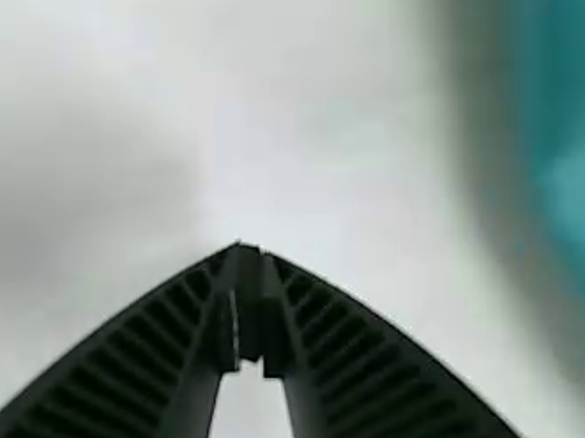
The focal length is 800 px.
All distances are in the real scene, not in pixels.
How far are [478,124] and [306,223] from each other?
0.109 ft

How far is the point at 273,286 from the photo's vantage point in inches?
4.68

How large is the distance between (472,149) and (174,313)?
0.057 meters

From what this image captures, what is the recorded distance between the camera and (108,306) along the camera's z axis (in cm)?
14.5

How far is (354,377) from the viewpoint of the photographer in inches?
3.94

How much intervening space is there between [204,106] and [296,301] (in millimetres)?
33

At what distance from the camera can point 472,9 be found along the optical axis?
121 millimetres

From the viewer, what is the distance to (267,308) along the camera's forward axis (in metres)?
0.118

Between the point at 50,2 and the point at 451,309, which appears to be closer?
the point at 50,2

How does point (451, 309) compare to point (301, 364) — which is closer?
point (301, 364)

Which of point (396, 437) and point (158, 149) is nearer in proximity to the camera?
point (396, 437)

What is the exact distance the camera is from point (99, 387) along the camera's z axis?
9.8 centimetres

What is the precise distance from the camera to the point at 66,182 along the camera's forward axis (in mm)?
130

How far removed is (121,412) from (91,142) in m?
0.049

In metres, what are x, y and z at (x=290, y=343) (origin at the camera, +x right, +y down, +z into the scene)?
(0.000, 0.016, 0.107)

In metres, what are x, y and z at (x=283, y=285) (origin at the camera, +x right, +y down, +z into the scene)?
(-0.001, 0.010, 0.119)

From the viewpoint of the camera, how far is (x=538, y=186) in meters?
0.132

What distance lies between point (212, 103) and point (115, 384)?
0.156ft

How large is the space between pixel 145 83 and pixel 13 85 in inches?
0.78

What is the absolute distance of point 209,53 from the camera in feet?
0.398

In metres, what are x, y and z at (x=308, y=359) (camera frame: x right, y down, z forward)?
(0.002, 0.018, 0.104)
